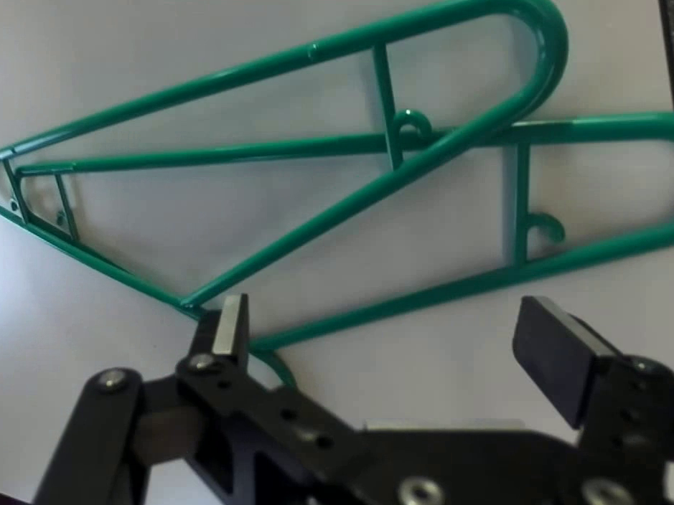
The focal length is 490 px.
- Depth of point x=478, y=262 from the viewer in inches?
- about 8.7 inches
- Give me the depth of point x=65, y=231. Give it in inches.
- about 13.9 inches
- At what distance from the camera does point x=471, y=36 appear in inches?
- about 7.6 inches
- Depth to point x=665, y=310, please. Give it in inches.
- about 7.8 inches
